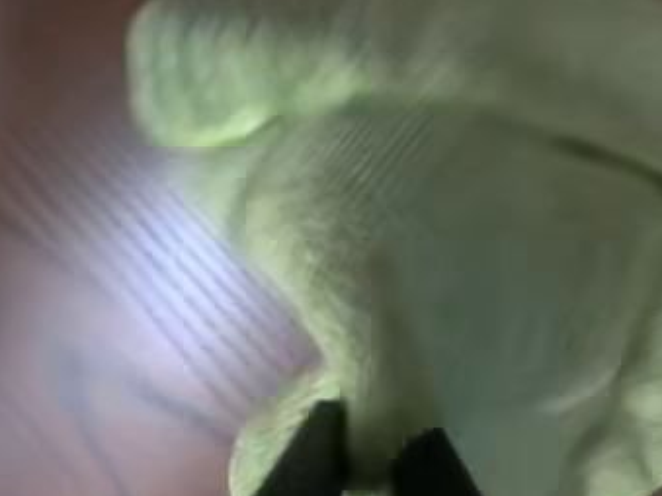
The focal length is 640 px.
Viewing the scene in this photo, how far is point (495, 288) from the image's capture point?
204mm

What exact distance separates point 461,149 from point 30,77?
16.5cm

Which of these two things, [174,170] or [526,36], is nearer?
[526,36]

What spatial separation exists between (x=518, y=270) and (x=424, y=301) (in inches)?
1.25

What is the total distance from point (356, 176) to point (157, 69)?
7.9cm

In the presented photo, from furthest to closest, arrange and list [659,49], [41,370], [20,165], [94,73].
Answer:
[41,370] → [20,165] → [94,73] → [659,49]

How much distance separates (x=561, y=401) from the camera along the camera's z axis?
215 mm

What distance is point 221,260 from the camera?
0.799 feet

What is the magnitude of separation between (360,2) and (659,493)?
0.200 meters

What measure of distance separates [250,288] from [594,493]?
145 millimetres

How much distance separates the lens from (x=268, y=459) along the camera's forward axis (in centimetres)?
26.1

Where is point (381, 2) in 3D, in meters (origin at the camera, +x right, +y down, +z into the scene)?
(0.016, -0.076, 0.192)

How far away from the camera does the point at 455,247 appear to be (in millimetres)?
202

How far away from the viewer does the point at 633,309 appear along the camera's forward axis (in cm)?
20.2

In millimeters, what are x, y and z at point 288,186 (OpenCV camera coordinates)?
(-14, -21, 214)

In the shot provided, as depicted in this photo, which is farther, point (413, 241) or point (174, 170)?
point (174, 170)

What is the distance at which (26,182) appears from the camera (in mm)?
256

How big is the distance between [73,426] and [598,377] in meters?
0.219

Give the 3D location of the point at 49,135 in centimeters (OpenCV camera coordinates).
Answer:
(-10.8, -4.3, 24.7)

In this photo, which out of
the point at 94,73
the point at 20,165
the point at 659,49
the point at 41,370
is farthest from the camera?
the point at 41,370

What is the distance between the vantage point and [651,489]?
0.221m

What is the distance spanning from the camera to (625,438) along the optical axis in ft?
0.712
